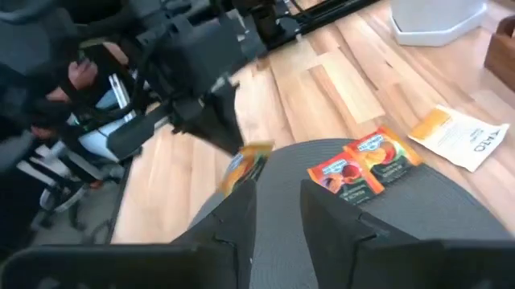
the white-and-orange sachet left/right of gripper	right
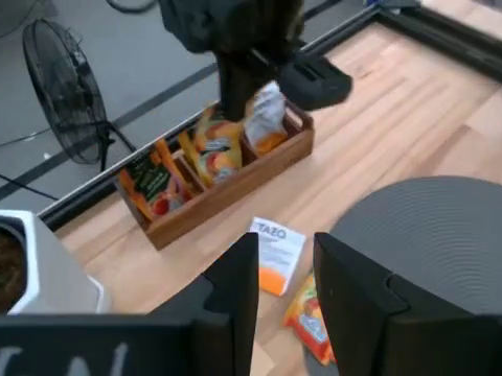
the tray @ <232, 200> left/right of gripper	left
